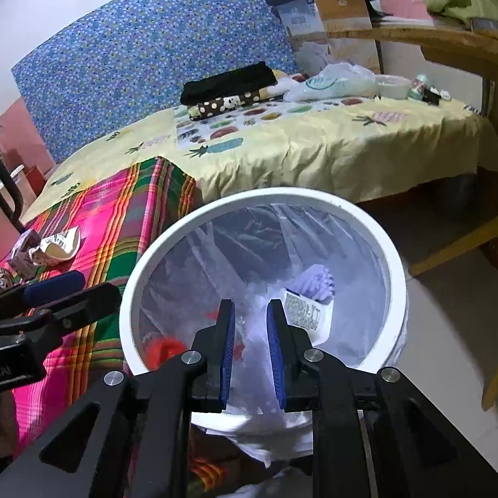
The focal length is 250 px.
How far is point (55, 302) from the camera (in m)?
0.101
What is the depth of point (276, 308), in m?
0.112
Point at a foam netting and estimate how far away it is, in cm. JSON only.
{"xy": [316, 278], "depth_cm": 27.5}
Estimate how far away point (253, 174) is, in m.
0.555
